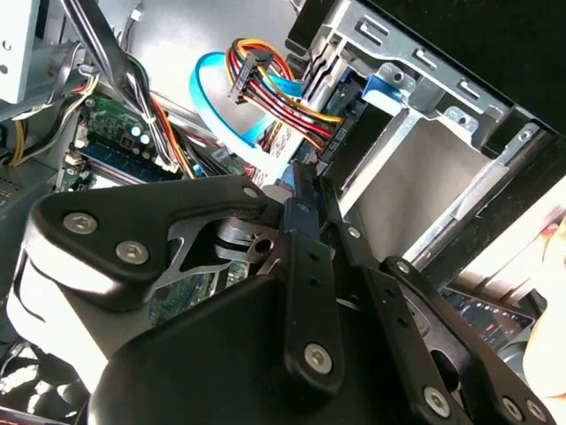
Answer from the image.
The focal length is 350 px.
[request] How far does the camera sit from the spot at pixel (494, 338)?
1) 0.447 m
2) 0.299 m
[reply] 1
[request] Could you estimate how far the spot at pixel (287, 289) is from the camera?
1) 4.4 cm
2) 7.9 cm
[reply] 2
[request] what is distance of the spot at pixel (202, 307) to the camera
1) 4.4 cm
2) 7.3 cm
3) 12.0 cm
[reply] 2
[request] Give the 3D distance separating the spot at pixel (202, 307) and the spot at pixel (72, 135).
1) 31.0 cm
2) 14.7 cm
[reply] 1
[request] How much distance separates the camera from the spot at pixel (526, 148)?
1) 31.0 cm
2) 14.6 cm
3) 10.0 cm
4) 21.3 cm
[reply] 2
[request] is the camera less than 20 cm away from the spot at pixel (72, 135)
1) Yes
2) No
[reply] 2
